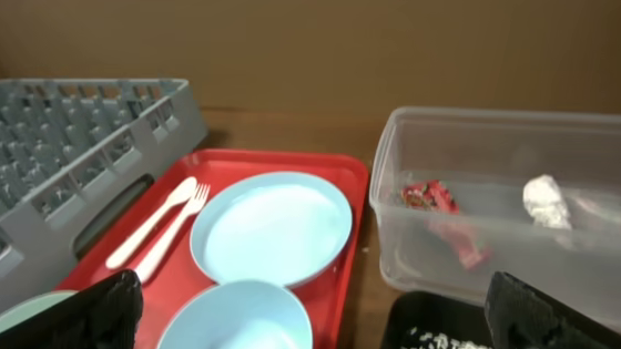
Input: What forward advance puts the fingertips level with the plate at (271, 229), in cm?
Output: About 27.7 centimeters
Input: Give the horizontal offset in the image from the fingertips to the plate at (271, 229). In cm, please.
Output: Left: 5.2 centimeters
